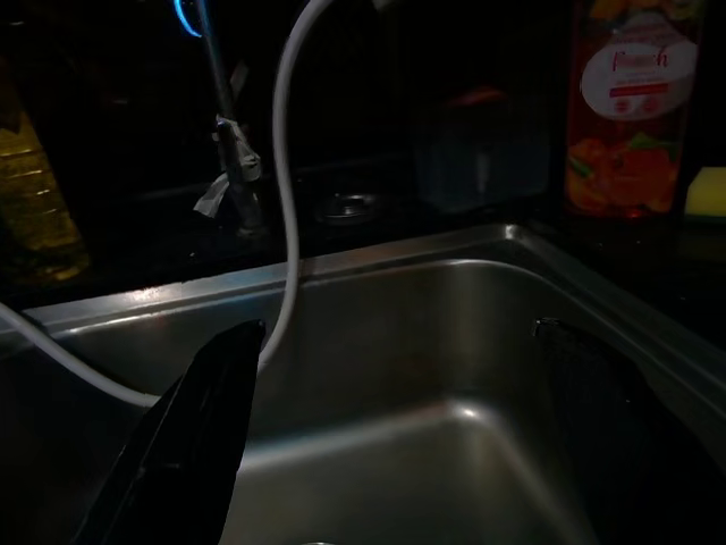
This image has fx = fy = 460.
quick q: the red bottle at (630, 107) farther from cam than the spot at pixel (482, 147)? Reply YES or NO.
NO.
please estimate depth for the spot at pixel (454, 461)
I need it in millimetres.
Its depth is about 476 millimetres.
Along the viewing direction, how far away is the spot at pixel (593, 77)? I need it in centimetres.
About 38 centimetres from the camera.
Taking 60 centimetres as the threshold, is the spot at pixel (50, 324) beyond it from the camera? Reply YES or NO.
NO.
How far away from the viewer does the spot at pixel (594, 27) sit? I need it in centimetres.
Roughly 36 centimetres from the viewpoint.
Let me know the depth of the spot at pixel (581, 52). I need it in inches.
Approximately 15 inches.
